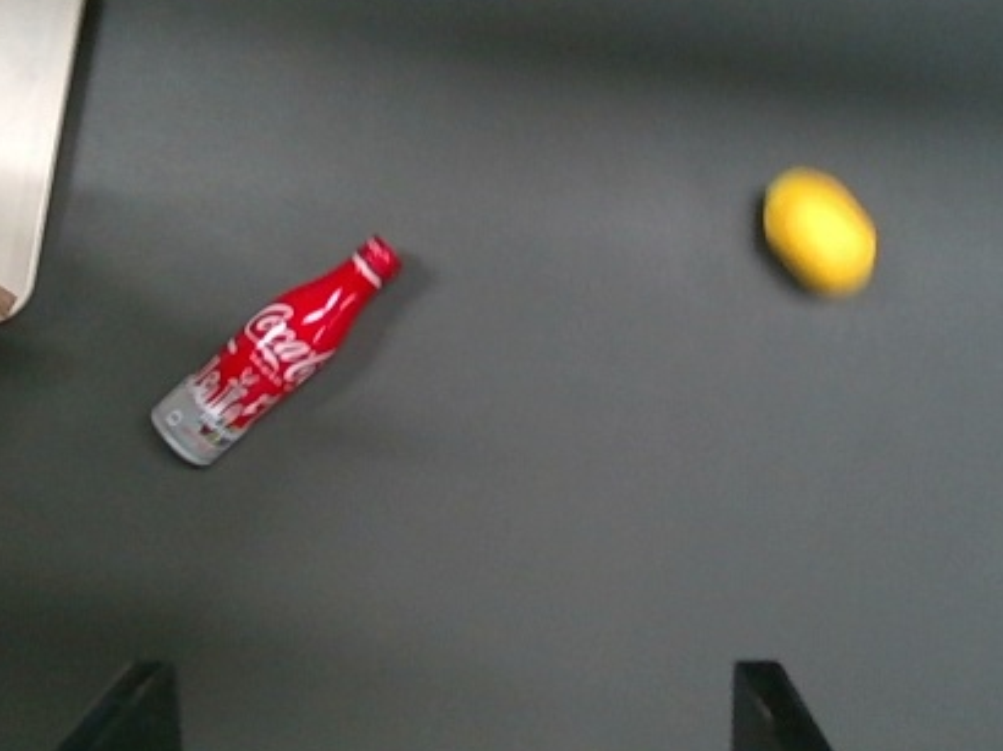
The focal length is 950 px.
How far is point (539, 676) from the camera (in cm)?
64.7
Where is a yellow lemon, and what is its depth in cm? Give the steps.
Pixel: (818, 231)
Opposite edges: (769, 184), (866, 280)
Size in the image = √((866 - 769)² + (280 - 184)²) = 136 px
Actual size ≈ 8.7 cm
Depth = focal length × actual size / size in the image = 950 × 8.7 / 136 = 60.8 cm
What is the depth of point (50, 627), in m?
0.66
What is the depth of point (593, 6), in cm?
64.1
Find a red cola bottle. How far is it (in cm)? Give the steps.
Pixel: (267, 358)
Opposite edges: (172, 447), (391, 248)
Size in the image = √((391 - 172)² + (447 - 248)²) = 296 px
Actual size ≈ 19.2 cm
Depth = focal length × actual size / size in the image = 950 × 19.2 / 296 = 61.6 cm
